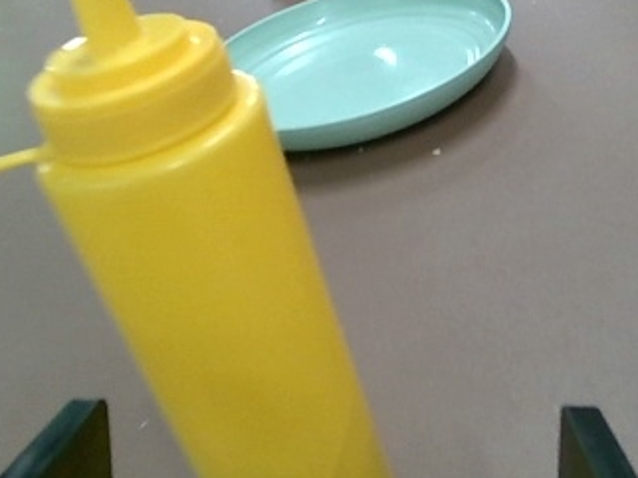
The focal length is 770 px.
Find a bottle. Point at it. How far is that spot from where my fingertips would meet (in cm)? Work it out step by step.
Where the fingertips would meet: at (342, 421), depth: about 16.4 cm
Bottle: at (165, 179), depth: about 13.9 cm
Forward = object depth - fingertip depth = 13.9 - 16.4 = -2.5 cm
Right of the fingertips: about -3.0 cm
Down from the fingertips: about -5.3 cm
Straight-line distance = sqrt(forward^2 + right^2 + down^2) = sqrt((-2.5)^2 + (-3.0)^2 + (-5.3)^2) = 6.6 cm
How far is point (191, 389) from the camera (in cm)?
16.5
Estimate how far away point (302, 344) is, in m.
0.169
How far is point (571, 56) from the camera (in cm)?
43.8
